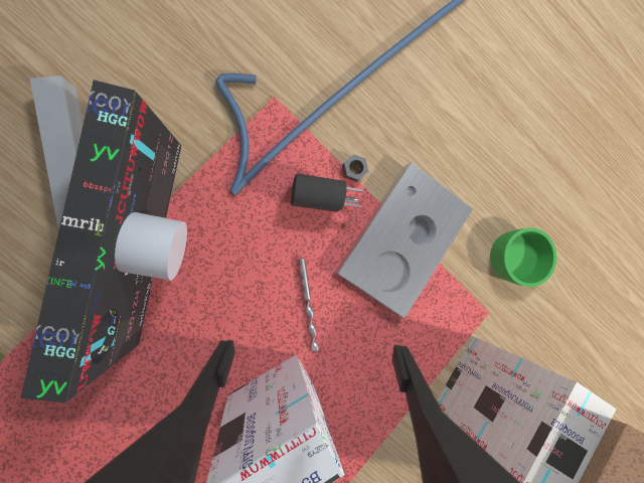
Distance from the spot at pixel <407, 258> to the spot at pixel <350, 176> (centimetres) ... 8.4 cm
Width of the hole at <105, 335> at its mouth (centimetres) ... 3.2 cm
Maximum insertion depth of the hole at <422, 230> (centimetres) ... 1.3 cm
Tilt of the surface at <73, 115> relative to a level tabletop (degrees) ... 90°
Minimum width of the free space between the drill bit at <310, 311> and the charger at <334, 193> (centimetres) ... 4.2 cm
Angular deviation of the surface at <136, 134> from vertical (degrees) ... 0°
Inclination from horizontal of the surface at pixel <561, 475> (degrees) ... 0°
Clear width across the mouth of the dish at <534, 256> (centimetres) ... 4.6 cm
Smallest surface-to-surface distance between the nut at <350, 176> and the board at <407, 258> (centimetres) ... 2.6 cm
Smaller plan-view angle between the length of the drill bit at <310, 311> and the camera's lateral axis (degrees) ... 81°
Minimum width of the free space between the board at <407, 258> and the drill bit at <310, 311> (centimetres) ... 2.4 cm
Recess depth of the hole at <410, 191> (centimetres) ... 0.4 cm
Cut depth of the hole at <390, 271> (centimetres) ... 0.4 cm
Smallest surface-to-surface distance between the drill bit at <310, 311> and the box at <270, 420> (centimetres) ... 1.3 cm
